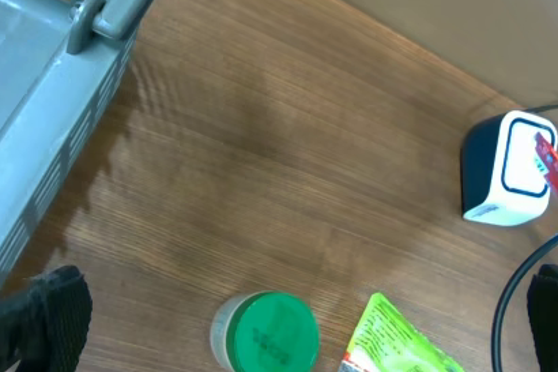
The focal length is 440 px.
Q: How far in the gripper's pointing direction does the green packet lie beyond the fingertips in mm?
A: For the fingertips to be even with the green packet, the arm must advance 211 mm.
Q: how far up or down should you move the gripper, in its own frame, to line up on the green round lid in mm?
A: Seen from the wrist camera, the green round lid sits off the gripper axis vertically, at 201 mm down.
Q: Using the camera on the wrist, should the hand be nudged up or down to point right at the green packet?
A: The gripper, to aim squarely at the green packet, must move in the image down.
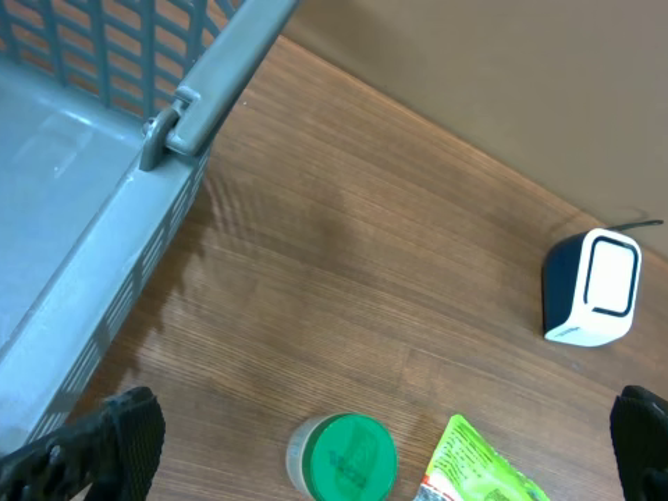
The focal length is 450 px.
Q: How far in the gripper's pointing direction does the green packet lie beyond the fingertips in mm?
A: For the fingertips to be even with the green packet, the arm must advance 212 mm.
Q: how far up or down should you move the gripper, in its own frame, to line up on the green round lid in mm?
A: Seen from the wrist camera, the green round lid sits off the gripper axis vertically, at 200 mm down.
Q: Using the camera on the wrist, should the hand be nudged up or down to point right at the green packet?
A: The gripper, to aim squarely at the green packet, must move in the image down.
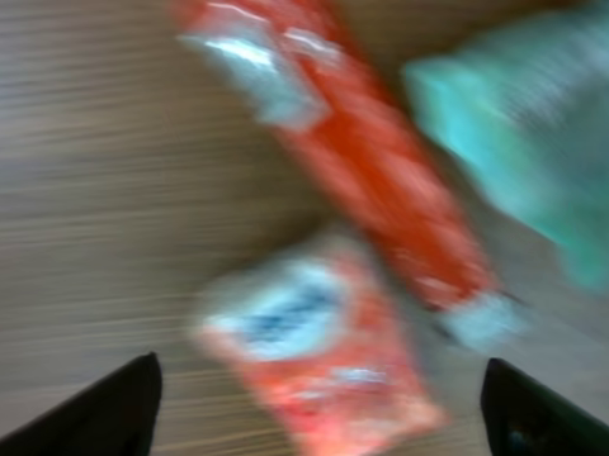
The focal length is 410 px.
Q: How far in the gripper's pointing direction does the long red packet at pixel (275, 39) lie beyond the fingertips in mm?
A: For the fingertips to be even with the long red packet at pixel (275, 39), the arm must advance 56 mm.
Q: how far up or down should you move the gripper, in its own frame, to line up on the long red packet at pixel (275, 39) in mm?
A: Seen from the wrist camera, the long red packet at pixel (275, 39) sits off the gripper axis vertically, at 71 mm up.
